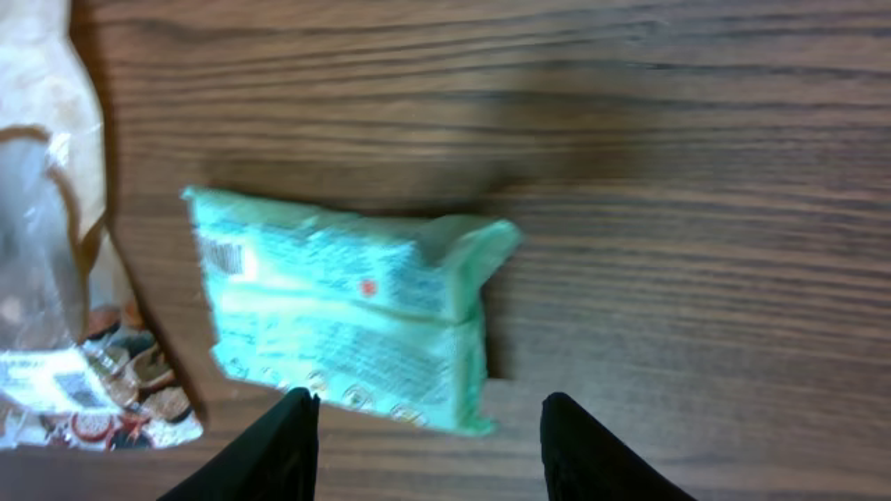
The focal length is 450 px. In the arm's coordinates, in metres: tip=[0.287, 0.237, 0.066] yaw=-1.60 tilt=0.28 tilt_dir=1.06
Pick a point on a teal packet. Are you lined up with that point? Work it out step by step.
Teal packet: at (341, 290)
Going straight down, the gripper lands at: (475, 326)
Offset right in the image ~ -0.046 m
Offset up in the image ~ 0.004 m
Image right, in the arm's axes = (cos(yaw), sin(yaw)) = (cos(-1.60), sin(-1.60)) = (-0.029, -1.000)
Image up, in the arm's axes = (-sin(yaw), cos(yaw)) = (1.000, -0.029)
Move = offset right * image right + offset up * image up = -0.046 * (-0.029, -1.000) + 0.004 * (1.000, -0.029) = (0.005, 0.046) m
New position = tip + move = (0.287, 0.237) + (0.005, 0.046) = (0.292, 0.283) m
Distance to move = sqrt(0.005**2 + 0.046**2) = 0.046 m
Lined up (within 0.02 m)? 0.046 >= 0.02, so no
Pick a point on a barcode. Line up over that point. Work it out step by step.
Barcode: at (73, 383)
Going straight down, the gripper lands at: (475, 326)
Offset right in the image ~ -0.175 m
Offset up in the image ~ -0.052 m
Image right, in the arm's axes = (cos(yaw), sin(yaw)) = (cos(-1.60), sin(-1.60)) = (-0.029, -1.000)
Image up, in the arm's axes = (-sin(yaw), cos(yaw)) = (1.000, -0.029)
Move = offset right * image right + offset up * image up = -0.175 * (-0.029, -1.000) + (-0.052) * (1.000, -0.029) = (-0.047, 0.177) m
New position = tip + move = (0.287, 0.237) + (-0.047, 0.177) = (0.240, 0.414) m
Distance to move = sqrt((-0.047)**2 + 0.177**2) = 0.183 m
Lined up to begin with (within 0.02 m)? 0.183 >= 0.02, so no
